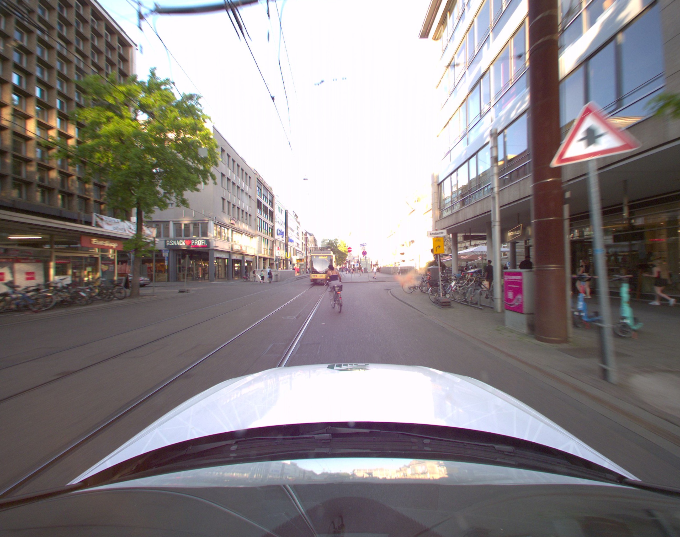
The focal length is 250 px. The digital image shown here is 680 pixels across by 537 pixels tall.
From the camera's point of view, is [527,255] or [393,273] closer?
[527,255]

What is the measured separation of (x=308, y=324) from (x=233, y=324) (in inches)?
84.0

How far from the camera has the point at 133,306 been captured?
10.7 m

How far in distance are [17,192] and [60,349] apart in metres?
13.0

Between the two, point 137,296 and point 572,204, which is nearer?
point 572,204

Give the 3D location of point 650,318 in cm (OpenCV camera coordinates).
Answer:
(768, 128, 639)

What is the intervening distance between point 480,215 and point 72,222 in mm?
21822

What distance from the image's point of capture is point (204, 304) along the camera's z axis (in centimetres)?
1167

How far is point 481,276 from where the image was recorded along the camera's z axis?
9491 mm

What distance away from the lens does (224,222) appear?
33196 millimetres

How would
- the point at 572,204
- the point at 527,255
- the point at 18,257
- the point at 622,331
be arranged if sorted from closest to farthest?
the point at 622,331 → the point at 572,204 → the point at 18,257 → the point at 527,255

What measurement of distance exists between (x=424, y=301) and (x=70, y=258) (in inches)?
768

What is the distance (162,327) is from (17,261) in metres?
12.2

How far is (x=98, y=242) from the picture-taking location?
1474 cm

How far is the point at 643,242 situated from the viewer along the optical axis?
13889 millimetres

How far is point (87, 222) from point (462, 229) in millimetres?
22729

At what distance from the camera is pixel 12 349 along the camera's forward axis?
511cm

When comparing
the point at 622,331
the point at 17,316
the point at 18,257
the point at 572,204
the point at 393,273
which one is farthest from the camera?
the point at 393,273

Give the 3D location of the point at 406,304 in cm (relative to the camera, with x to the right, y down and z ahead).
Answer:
(268, 159, 1100)

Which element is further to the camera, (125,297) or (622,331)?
(125,297)

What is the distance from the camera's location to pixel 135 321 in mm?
7754

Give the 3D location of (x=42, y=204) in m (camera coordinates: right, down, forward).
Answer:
(-15.40, -3.13, 12.96)

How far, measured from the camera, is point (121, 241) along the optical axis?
16624mm
